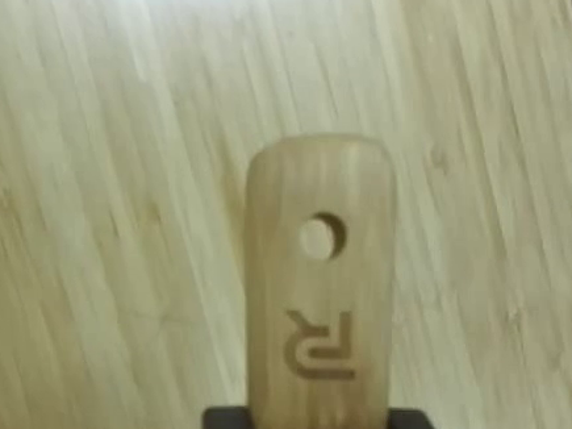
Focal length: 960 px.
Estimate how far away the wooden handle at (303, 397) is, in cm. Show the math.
Actual size: about 2.3 cm
Opposite edges: (247, 396), (388, 401)
Size in the image = sqrt((388 - 247)^2 + (401 - 396)^2) = 141 px
Depth = focal length * actual size / size in the image = 960 * 2.3 / 141 = 15.7 cm
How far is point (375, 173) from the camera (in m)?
0.15
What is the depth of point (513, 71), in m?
0.34
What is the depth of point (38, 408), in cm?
34.9
